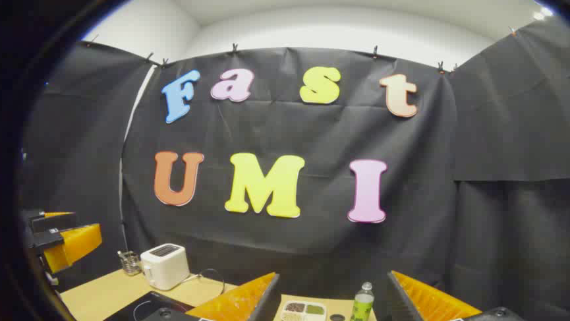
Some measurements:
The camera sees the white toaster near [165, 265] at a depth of 65.6 cm.
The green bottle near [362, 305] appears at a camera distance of 45.1 cm.
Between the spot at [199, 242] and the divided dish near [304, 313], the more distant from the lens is the spot at [199, 242].
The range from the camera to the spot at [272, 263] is 85.8 cm.
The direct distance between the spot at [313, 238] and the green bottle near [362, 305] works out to 42.6 cm.
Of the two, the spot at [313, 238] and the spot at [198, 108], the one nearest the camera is the spot at [313, 238].
